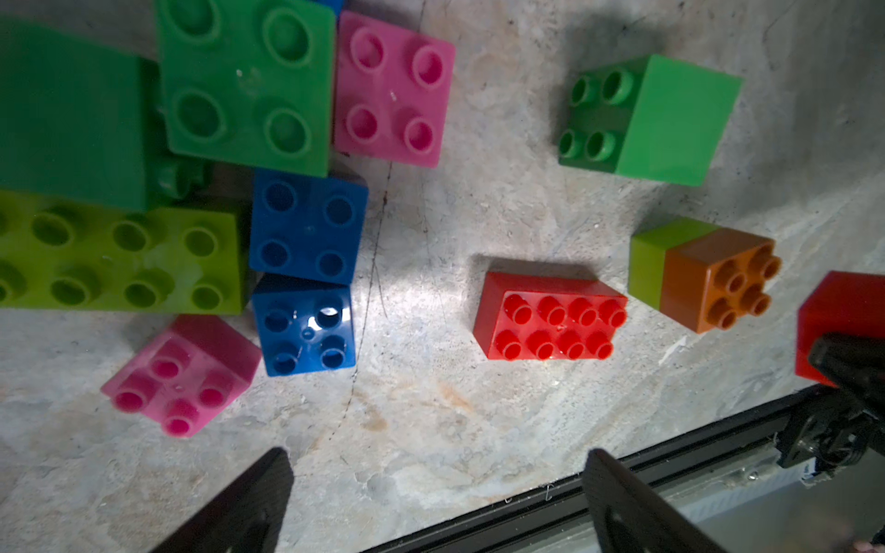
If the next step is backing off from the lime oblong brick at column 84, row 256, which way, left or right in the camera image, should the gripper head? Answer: right
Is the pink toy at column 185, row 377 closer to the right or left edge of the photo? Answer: left
